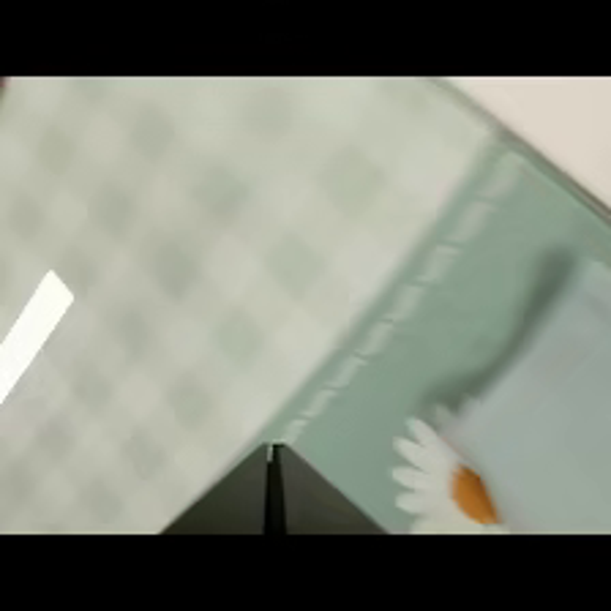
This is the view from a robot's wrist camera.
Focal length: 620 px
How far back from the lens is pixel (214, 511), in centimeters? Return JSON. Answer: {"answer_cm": 14.2}
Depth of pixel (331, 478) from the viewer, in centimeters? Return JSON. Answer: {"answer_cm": 50.4}
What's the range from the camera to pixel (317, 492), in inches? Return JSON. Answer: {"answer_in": 6.1}
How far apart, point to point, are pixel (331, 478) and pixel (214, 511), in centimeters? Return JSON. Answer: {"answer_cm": 37.5}
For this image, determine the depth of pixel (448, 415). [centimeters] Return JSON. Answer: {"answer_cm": 45.8}
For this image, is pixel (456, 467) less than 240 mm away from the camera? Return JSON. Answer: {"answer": false}
